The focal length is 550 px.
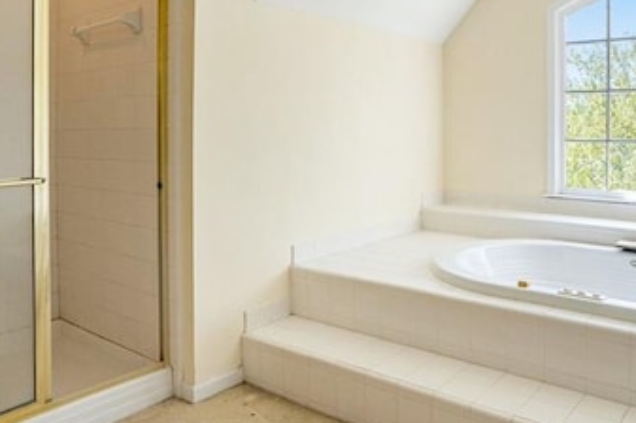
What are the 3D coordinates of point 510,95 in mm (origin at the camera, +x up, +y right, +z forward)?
(768, 1282, 3451)

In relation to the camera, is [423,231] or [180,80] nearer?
[180,80]

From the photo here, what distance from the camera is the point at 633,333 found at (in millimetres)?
1847

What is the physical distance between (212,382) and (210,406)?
0.38 ft

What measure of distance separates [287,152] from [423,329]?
107 centimetres

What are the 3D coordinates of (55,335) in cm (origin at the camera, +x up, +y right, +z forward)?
(-60, -130, 313)

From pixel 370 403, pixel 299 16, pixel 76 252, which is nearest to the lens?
pixel 370 403

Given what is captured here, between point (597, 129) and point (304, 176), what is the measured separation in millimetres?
1871

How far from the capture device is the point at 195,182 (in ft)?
7.99

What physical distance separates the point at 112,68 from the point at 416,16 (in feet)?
5.77

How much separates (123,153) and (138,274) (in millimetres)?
583

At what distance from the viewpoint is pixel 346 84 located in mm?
3042

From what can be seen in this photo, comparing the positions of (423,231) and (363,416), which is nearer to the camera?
(363,416)

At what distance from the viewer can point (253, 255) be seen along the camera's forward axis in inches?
106

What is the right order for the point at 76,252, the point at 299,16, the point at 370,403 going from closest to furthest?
the point at 370,403 < the point at 299,16 < the point at 76,252

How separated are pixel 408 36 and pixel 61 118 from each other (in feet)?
6.78

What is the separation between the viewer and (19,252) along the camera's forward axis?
8.06ft

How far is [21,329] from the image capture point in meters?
2.50

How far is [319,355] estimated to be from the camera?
2412 mm

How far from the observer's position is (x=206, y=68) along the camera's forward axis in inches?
94.5

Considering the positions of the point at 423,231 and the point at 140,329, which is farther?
the point at 423,231

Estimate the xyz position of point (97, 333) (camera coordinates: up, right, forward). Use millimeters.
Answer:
(-588, -1080, 3065)

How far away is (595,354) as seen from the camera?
6.34 ft
